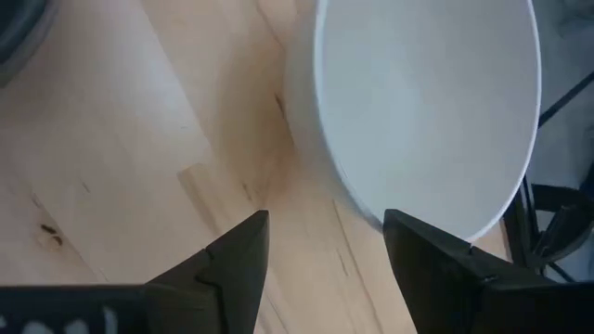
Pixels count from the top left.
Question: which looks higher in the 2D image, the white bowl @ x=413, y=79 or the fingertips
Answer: the white bowl @ x=413, y=79

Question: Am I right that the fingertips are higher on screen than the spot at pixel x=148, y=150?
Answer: no

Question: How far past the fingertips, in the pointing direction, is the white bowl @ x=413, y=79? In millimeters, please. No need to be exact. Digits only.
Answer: 100

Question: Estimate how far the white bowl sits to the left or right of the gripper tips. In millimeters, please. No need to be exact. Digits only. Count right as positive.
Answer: 62

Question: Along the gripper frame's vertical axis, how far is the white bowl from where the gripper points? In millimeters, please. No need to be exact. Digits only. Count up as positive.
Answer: 42

